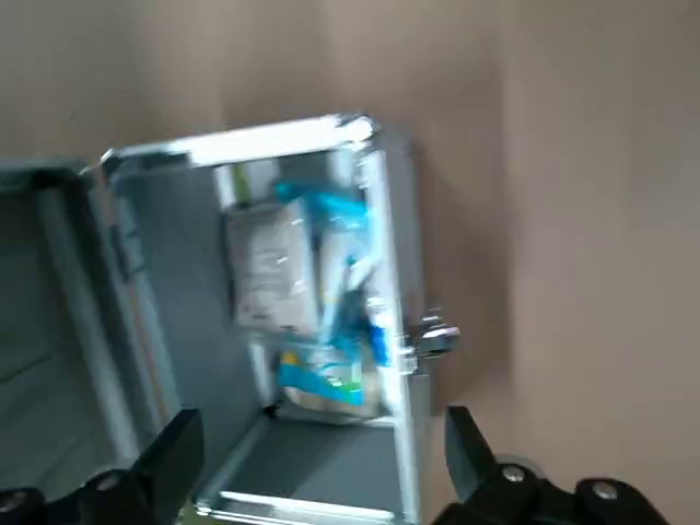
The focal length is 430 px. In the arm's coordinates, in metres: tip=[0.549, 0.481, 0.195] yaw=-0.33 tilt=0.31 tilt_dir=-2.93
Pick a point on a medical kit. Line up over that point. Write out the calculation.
Medical kit: pixel (388, 329)
Where the gripper would land: (405, 269)
Offset right in the image ≈ 0.009 m (measured in the arm's xy plane; from this camera angle, the point appears left of the landing spot)
Offset up in the image ≈ 0.001 m
Image right, in the arm's axes = (cos(yaw), sin(yaw)) = (cos(-0.33), sin(-0.33)) = (0.946, -0.324)
Image up, in the arm's axes = (-sin(yaw), cos(yaw)) = (0.324, 0.946)
Move = offset right × image right + offset up × image up = 0.009 × (0.946, -0.324) + 0.001 × (0.324, 0.946) = (0.009, -0.002) m
New position = tip + move = (0.549, 0.481) + (0.009, -0.002) = (0.558, 0.479) m
Length of the move = √(0.009² + (-0.002)²) = 0.009 m
Lined up already (within 0.02 m)? 0.009 < 0.02, so yes
